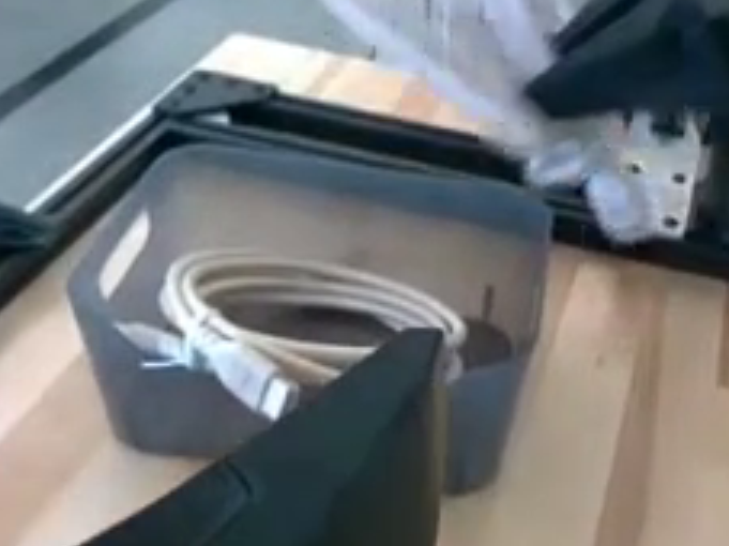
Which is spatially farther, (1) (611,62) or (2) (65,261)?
(2) (65,261)

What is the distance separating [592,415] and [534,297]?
0.228ft

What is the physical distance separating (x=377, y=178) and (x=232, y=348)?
0.145 metres

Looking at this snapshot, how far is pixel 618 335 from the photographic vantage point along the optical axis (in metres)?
0.556

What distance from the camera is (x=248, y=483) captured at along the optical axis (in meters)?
0.075

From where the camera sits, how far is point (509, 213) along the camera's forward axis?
509mm

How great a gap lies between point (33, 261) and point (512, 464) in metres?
0.274

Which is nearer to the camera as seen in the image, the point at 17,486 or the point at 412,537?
the point at 412,537

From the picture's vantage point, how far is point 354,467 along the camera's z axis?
0.077m

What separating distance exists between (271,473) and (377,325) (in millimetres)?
477

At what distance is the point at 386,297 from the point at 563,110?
204mm

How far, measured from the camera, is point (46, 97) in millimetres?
2426

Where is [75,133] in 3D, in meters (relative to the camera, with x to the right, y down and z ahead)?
(-0.596, -0.299, 2.306)

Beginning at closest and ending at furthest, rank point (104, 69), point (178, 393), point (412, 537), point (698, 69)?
point (412, 537) → point (698, 69) → point (178, 393) → point (104, 69)

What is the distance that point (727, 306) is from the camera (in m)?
0.577

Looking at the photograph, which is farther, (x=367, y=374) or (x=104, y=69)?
(x=104, y=69)

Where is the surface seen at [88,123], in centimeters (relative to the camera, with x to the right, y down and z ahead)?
(-58.0, -32.5, 234.3)

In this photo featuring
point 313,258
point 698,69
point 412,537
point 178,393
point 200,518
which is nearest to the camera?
point 200,518

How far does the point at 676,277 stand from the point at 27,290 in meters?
0.356

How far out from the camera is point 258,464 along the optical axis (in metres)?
0.079

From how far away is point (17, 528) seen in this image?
457 mm

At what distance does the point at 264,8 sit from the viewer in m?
2.845

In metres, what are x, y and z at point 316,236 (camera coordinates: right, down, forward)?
(-0.023, -0.020, 0.567)
